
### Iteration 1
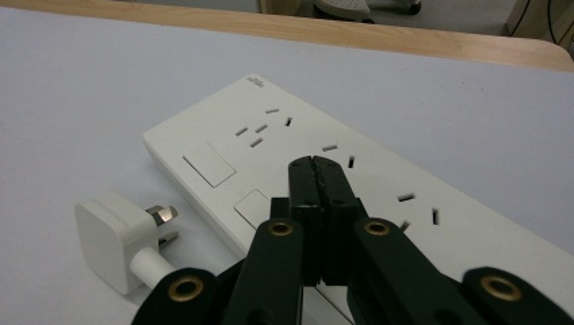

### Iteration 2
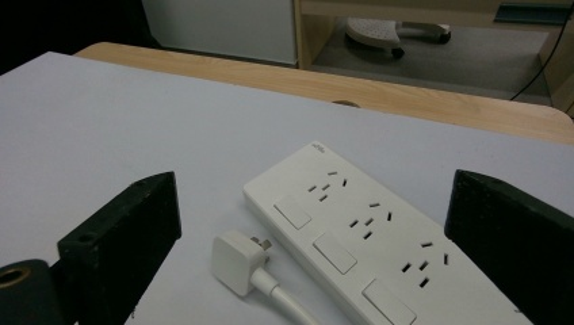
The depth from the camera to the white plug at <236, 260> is 19.1 cm.
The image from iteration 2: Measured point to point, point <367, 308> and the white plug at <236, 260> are 8.5 cm apart.
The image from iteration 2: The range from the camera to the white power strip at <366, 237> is 20.2 cm.
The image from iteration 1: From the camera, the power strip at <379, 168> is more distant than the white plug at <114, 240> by 2.8 cm.
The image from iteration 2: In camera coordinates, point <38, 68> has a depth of 49.2 cm.
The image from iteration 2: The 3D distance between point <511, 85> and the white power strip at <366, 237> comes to 169.6 cm.
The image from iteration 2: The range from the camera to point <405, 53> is 175.6 cm.
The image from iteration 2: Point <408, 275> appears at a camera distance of 18.2 cm.
